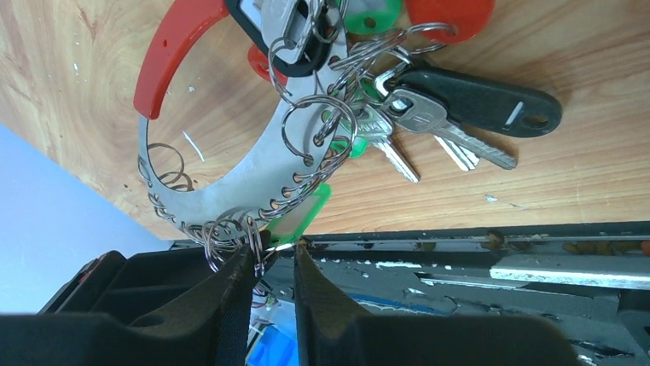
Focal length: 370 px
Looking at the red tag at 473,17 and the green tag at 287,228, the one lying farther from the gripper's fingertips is the red tag.
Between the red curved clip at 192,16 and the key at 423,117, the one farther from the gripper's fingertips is the red curved clip.
